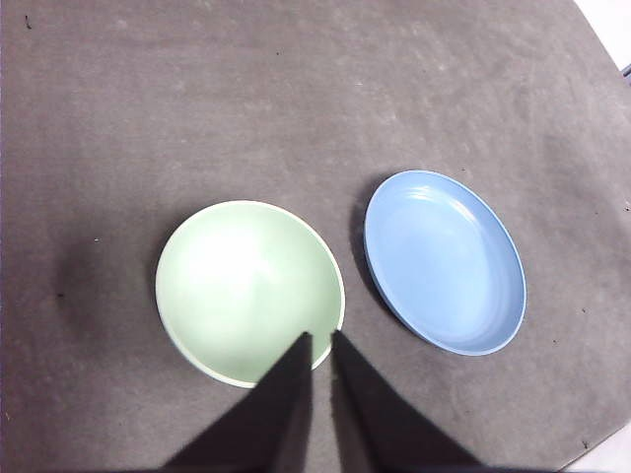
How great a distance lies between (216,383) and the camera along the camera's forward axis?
13.06 inches

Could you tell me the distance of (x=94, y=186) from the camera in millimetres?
351

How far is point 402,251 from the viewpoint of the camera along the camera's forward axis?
1.500 ft

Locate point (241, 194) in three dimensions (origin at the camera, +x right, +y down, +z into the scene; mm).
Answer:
(-75, -39, 408)

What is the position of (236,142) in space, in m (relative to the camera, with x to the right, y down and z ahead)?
(-0.083, -0.091, 0.430)

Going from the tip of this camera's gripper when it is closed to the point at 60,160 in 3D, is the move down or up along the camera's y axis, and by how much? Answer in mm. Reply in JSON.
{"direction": "up", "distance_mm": 89}

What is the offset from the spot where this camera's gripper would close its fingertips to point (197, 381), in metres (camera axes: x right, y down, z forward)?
(-0.092, 0.076, 0.203)

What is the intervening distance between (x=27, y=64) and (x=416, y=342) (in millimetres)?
414

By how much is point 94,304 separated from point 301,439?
265 mm

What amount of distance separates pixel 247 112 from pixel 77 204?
0.187 meters

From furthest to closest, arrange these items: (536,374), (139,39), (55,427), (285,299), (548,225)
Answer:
1. (548,225)
2. (536,374)
3. (139,39)
4. (285,299)
5. (55,427)

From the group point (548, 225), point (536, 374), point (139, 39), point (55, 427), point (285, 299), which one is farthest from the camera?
point (548, 225)

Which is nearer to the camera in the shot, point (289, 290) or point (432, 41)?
point (289, 290)

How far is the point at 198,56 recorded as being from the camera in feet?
1.494

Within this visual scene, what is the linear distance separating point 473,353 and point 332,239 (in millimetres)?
168

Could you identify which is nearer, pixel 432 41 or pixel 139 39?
pixel 139 39

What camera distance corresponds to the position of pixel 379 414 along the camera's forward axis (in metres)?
0.080

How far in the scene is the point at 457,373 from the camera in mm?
427

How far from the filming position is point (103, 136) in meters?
0.372

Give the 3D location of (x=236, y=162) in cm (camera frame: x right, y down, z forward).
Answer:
(-8.2, -7.1, 42.0)

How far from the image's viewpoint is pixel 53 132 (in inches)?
13.97

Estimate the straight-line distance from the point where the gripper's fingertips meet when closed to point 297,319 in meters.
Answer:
0.237

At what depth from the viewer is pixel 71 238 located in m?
0.327

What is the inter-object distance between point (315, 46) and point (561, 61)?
555 millimetres

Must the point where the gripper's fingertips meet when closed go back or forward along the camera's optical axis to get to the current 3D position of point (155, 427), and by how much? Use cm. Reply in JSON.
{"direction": "forward", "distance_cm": 17.6}

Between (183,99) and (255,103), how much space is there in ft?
0.239

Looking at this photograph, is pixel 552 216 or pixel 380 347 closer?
pixel 380 347
